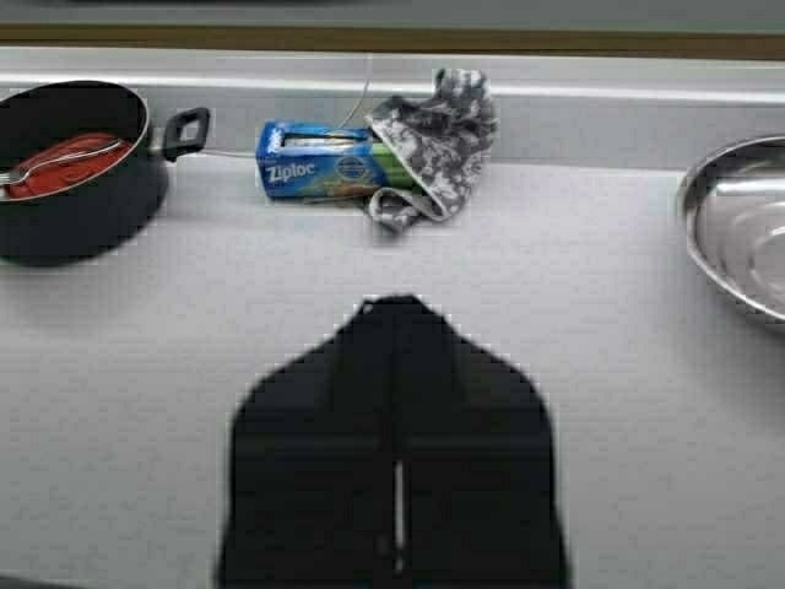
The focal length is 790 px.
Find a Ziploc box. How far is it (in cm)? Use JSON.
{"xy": [303, 158], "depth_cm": 85.5}
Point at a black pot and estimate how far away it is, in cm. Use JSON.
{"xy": [66, 226], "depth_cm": 80.8}
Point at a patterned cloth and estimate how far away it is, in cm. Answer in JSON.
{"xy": [443, 135], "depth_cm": 84.4}
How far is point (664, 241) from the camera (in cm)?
82.6
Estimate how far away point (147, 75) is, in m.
0.925
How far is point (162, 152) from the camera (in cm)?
84.3
